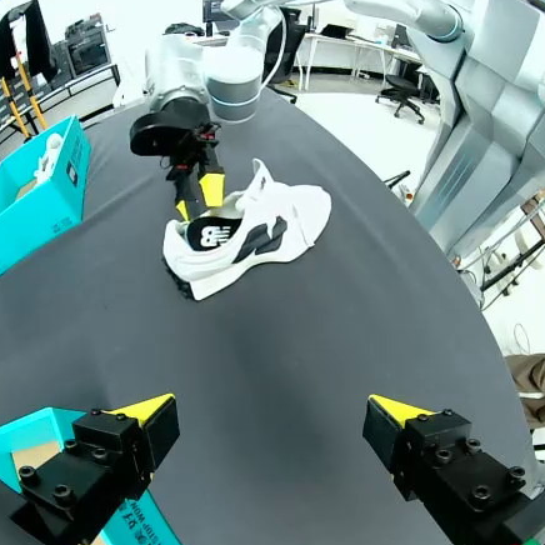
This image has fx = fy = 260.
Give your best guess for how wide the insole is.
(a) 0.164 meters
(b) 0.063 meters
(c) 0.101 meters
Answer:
(b)
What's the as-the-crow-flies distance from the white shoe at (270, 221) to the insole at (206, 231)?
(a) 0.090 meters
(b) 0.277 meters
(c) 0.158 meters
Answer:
(a)
